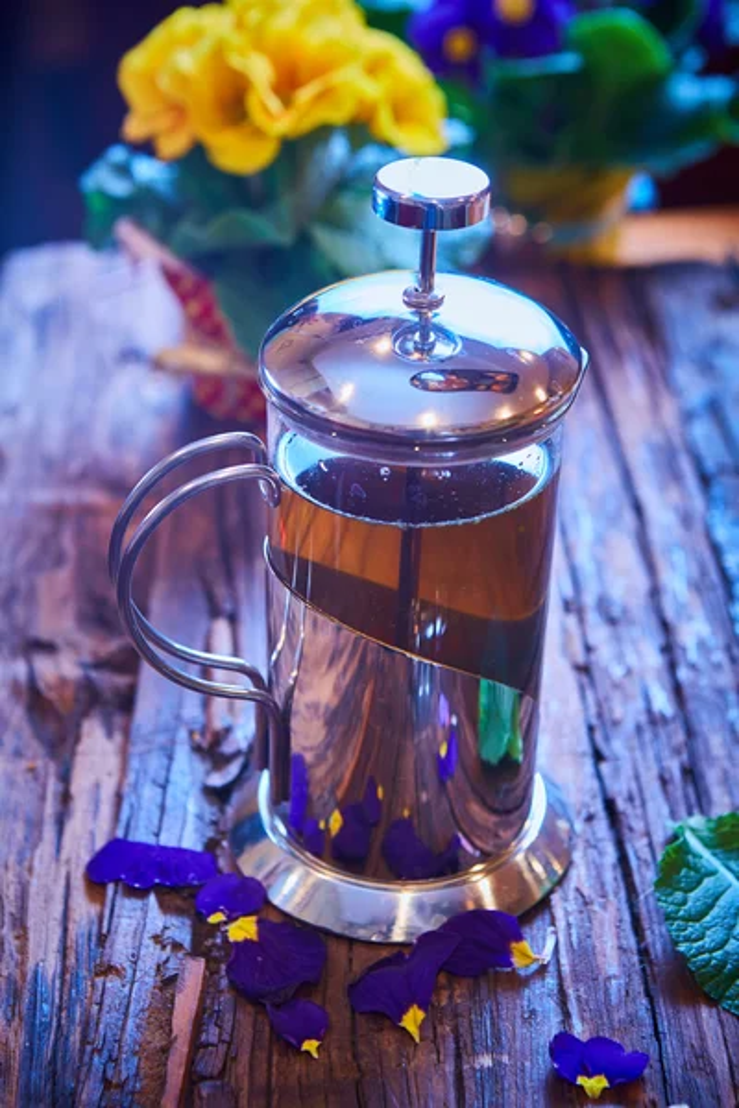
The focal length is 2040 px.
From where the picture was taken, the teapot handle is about 21 inches away.
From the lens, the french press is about 20 inches away.
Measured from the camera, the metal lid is 20 inches away.
